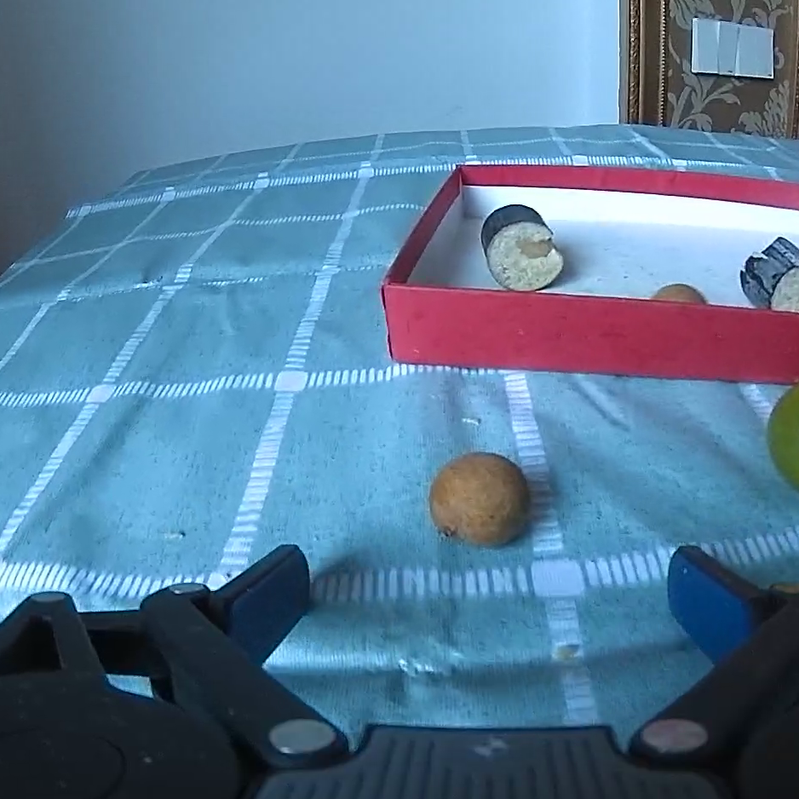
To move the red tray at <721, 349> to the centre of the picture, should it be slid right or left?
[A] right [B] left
[B]
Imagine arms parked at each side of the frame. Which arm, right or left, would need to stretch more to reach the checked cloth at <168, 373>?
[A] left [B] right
[B]
